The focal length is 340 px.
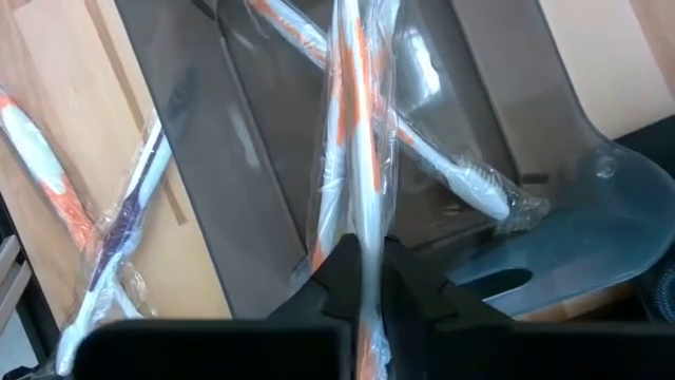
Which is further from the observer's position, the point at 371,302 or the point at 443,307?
the point at 371,302

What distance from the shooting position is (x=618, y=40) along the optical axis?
0.552 ft

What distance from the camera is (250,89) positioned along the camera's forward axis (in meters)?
0.189

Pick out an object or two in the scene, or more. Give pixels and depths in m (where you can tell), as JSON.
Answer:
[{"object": "grey tray", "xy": [264, 158], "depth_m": 0.190}, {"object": "wrapped toothbrush", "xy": [353, 158]}]

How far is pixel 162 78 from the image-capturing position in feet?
0.638

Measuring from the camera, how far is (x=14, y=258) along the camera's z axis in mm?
205

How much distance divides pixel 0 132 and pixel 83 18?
3.43 inches

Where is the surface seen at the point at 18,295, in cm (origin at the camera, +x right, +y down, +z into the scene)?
(-18.6, 5.9, 19.7)

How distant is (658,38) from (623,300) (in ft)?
0.428

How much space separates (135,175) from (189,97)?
0.178 feet

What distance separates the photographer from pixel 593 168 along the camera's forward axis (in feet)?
0.510

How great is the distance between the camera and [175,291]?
0.199 m

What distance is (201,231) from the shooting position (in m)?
0.196

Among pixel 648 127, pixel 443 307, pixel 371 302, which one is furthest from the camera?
pixel 648 127

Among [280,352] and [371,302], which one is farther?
[371,302]

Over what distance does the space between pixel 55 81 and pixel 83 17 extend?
42 millimetres

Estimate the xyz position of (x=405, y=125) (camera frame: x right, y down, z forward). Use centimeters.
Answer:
(3.2, -3.2, 16.0)

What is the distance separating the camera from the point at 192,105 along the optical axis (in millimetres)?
193
